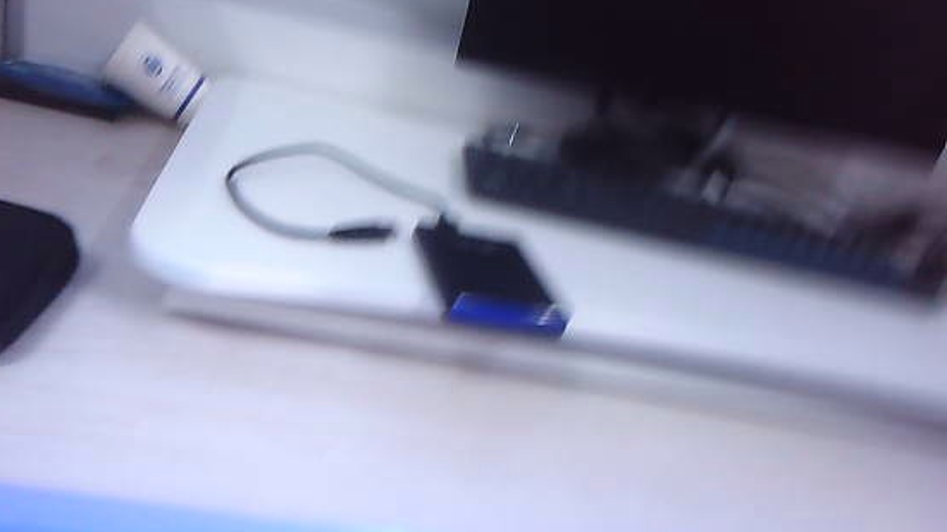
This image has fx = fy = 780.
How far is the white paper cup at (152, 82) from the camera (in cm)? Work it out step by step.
Physical span ≈ 6.6 cm
Opposite edges: (139, 101), (177, 51)
Apparent span = √((177 - 139)² + (101 - 51)²) = 63 px
Depth = focal length × physical span / apparent span = 780 × 6.6 / 63 = 81.7 cm
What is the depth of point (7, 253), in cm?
46.5
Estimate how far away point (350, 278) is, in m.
0.48
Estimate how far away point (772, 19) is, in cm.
77.3
